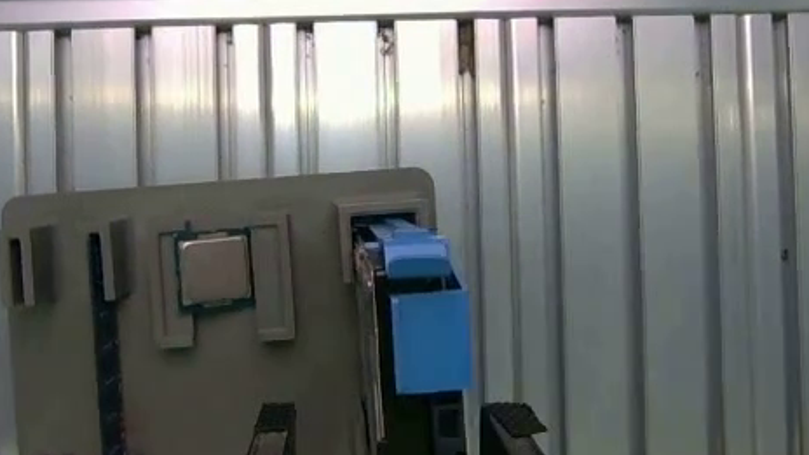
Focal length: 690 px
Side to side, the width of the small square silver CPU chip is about 3.2cm.
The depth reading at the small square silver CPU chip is 32.0cm.
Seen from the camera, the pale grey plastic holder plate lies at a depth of 32.8cm.
